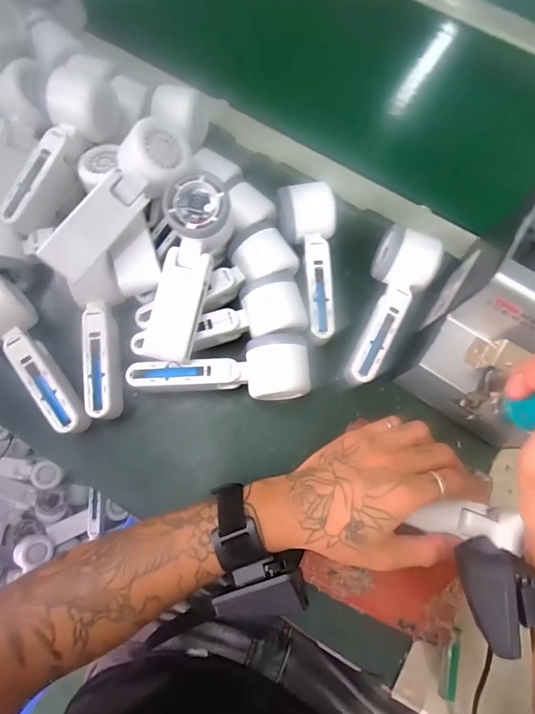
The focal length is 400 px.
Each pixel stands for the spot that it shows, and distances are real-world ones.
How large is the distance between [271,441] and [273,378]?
7.0cm

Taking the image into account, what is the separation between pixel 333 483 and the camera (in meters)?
0.305

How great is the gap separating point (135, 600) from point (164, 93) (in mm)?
464

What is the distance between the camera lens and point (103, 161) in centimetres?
39.7

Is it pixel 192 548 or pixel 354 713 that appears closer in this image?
pixel 192 548

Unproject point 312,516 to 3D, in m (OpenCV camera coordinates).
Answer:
(0.033, 0.119, 0.298)

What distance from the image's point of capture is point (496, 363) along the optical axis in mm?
313

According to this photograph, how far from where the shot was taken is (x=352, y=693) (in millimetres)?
452

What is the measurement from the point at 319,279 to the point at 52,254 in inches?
9.34

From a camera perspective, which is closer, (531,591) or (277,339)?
(531,591)

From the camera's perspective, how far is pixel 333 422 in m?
0.405

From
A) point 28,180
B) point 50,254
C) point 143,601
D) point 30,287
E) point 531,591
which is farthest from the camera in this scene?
point 30,287

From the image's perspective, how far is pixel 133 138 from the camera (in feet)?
1.140

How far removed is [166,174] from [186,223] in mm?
54

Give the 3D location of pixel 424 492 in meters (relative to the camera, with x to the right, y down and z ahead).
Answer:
(0.113, 0.097, 0.287)

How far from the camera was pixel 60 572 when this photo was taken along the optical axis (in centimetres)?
29.7

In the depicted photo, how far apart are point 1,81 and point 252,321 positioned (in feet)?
1.090

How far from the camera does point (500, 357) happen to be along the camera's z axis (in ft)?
1.028

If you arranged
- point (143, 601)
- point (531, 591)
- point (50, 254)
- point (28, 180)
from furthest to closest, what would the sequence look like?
point (28, 180) → point (50, 254) → point (143, 601) → point (531, 591)

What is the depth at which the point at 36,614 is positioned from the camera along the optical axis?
274 millimetres

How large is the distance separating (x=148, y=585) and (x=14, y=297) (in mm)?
279

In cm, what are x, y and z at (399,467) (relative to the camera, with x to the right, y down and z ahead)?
(9.8, 8.2, 29.6)

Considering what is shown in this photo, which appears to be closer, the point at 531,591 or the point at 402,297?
the point at 531,591
